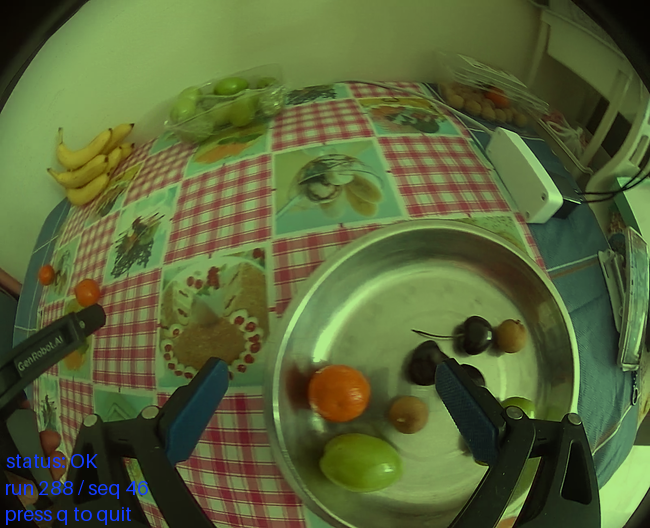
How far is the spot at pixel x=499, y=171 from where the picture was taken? approximately 0.224 m
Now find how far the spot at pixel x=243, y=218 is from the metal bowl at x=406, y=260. approximately 0.156 m
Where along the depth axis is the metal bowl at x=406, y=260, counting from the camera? approximately 0.181 m
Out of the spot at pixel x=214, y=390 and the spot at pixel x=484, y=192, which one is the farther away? the spot at pixel x=484, y=192
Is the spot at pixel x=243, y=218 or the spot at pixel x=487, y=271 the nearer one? the spot at pixel x=487, y=271
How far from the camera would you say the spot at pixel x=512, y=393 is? approximately 0.145 m
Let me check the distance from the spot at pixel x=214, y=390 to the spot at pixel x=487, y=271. approximately 0.202 m
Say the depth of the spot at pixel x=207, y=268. approximately 0.208 m
